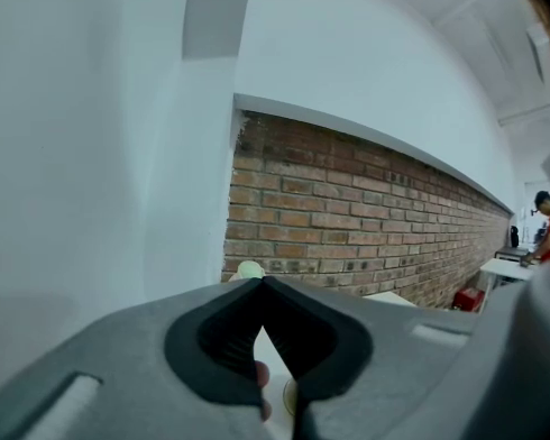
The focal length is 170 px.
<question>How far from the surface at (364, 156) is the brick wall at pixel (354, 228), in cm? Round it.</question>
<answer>31 centimeters.</answer>
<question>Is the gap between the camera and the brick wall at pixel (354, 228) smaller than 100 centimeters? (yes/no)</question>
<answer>Yes.</answer>
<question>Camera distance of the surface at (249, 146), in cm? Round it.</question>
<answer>54 centimeters.</answer>
